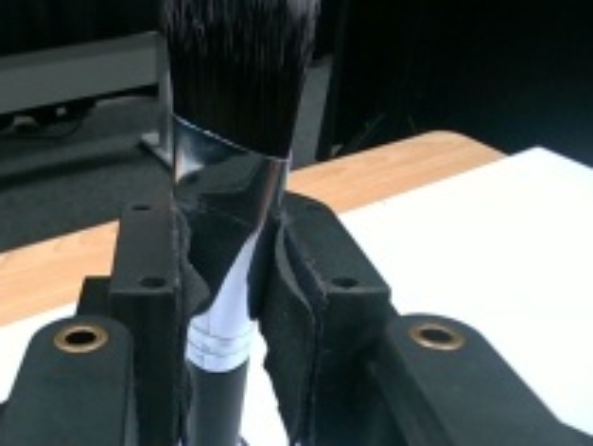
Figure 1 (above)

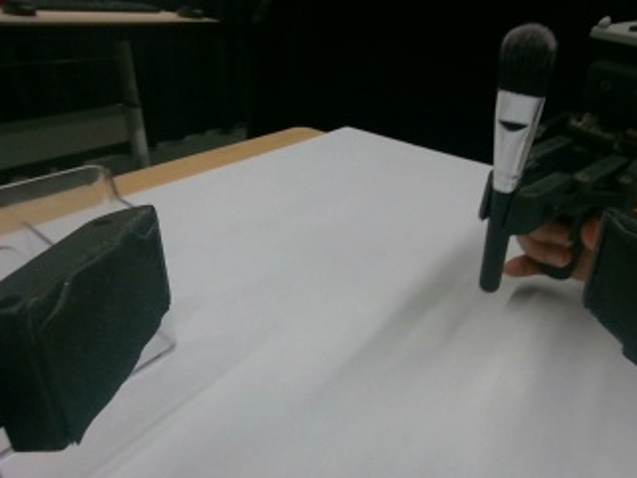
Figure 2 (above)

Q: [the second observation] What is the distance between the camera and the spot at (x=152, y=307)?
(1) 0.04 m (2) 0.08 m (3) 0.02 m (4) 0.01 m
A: 2
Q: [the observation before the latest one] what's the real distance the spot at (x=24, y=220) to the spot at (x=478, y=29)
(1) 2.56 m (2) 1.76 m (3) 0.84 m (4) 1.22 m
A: 4
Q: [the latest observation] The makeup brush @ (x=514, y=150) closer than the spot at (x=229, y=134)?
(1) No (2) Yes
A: 2
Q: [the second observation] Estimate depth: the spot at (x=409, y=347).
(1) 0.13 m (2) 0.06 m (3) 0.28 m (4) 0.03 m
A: 3
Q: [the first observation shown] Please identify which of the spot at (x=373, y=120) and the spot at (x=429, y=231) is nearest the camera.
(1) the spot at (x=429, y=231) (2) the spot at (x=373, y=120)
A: 1
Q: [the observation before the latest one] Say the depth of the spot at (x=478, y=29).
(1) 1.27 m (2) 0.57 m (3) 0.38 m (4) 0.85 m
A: 1
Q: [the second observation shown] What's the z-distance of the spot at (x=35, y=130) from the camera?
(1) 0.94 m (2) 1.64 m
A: 2
